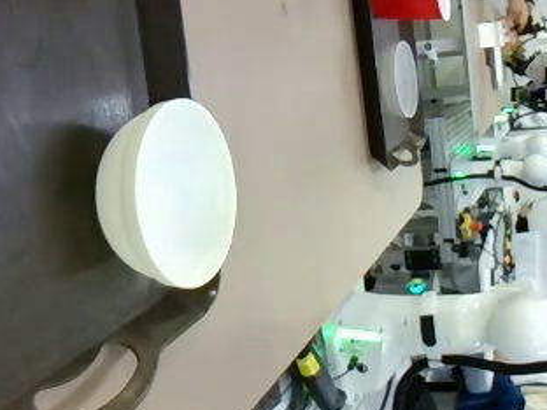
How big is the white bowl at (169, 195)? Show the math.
True span ≈ 10.3 cm
Edges: (165, 102), (165, 284)
Span in pixels = 284 − 102 = 182 px
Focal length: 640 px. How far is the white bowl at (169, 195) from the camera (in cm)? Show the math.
Distance from the camera = focal length × true span / span in pixels = 640 × 10.3 / 182 = 36.2 cm
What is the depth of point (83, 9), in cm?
35.9
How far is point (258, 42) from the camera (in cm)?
60.2
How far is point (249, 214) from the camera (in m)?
0.58
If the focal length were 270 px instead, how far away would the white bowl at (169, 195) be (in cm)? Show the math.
Distance from the camera = focal length × true span / span in pixels = 270 × 10.3 / 182 = 15.3 cm
